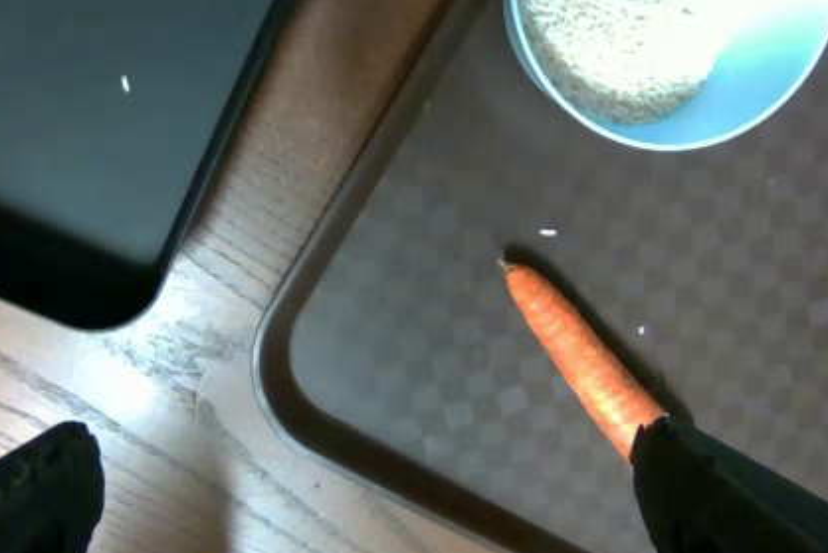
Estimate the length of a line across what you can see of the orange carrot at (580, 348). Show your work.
Actual size ~ 2.1 cm
Endpoints: (558, 369), (596, 335)
Size in pixels = sqrt((596 - 558)**2 + (369 - 335)**2) = 51 px
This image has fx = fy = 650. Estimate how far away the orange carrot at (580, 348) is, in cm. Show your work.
Distance from the camera = focal length * actual size / size in pixels = 650 * 2.1 / 51 = 26.8 cm
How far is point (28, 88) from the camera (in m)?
0.251
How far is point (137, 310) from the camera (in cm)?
25.4
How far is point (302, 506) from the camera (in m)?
0.292
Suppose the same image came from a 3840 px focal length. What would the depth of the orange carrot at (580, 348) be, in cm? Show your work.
Distance from the camera = focal length * actual size / size in pixels = 3840 * 2.1 / 51 = 158.1 cm
